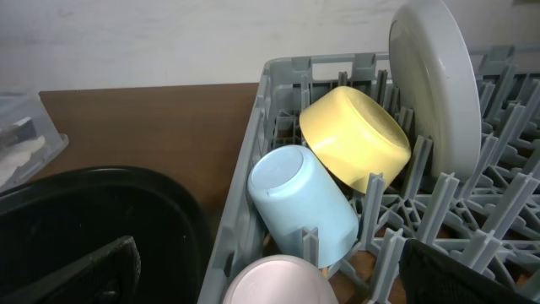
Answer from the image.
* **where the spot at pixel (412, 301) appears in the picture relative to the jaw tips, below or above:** Below
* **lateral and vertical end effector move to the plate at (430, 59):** Right by 12.0 centimetres, then up by 5.0 centimetres
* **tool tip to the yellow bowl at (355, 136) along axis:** 15.0 centimetres
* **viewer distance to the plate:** 20.0 centimetres
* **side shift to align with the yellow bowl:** Right by 7.5 centimetres
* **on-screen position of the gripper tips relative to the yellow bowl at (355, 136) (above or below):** Below
